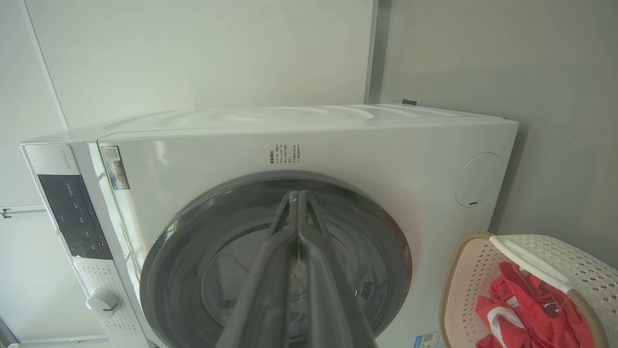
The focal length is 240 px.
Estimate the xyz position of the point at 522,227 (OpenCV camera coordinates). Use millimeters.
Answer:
(419, 67, 458)

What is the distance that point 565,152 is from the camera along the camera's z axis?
0.373m

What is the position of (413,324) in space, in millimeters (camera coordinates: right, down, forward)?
(250, 315, 567)

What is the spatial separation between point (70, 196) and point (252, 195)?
319 mm

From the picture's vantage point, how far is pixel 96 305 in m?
0.457

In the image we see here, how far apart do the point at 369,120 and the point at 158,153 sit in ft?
1.162

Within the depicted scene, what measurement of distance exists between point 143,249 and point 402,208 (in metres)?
0.466

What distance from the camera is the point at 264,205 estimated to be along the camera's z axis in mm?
384

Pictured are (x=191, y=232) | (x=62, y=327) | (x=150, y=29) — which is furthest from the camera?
(x=62, y=327)

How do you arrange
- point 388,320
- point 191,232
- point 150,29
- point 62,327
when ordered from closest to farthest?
1. point 191,232
2. point 388,320
3. point 150,29
4. point 62,327

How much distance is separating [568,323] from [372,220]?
298mm

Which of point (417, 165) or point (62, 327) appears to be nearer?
point (417, 165)

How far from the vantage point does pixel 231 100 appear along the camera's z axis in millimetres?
890

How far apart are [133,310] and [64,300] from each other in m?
1.005

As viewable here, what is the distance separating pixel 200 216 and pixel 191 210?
0.053ft

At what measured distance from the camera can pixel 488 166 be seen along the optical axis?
443 millimetres

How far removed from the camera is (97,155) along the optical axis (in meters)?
0.363

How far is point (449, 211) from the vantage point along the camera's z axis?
0.464 meters

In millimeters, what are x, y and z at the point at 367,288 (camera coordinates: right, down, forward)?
(117, 188, 473)

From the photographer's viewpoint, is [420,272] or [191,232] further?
[420,272]

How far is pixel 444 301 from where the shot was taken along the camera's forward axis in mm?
472

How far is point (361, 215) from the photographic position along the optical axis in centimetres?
40.7

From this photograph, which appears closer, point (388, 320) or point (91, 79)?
point (388, 320)
